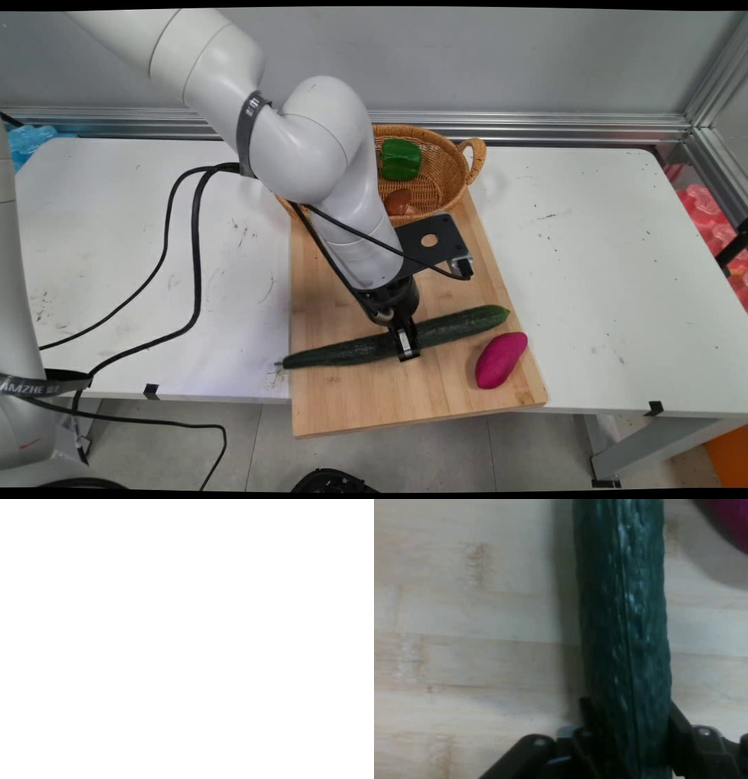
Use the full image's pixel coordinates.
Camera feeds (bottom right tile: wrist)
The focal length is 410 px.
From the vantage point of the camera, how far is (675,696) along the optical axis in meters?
0.205

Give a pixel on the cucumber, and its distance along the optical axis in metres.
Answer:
(626, 621), 0.143 metres

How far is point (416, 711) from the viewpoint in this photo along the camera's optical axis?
0.657 feet

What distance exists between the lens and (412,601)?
19.9cm

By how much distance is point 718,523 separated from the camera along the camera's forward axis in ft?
0.671

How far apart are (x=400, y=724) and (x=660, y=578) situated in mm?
139

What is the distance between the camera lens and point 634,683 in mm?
144

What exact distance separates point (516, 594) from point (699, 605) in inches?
3.62

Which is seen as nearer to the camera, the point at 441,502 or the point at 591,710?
the point at 591,710

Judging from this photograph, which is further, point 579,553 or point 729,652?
point 729,652

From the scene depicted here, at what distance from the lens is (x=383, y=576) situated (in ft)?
0.652

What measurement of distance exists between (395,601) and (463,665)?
4.4cm

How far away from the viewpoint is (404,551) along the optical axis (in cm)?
19.9

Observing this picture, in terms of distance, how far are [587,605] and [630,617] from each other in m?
0.018

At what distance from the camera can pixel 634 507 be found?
141mm

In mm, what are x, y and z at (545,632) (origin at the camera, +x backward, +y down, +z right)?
(-202, -3, -7)

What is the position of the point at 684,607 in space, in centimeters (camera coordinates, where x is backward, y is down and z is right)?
(-20.5, -1.6, 6.2)

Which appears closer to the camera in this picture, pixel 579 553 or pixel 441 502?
pixel 579 553
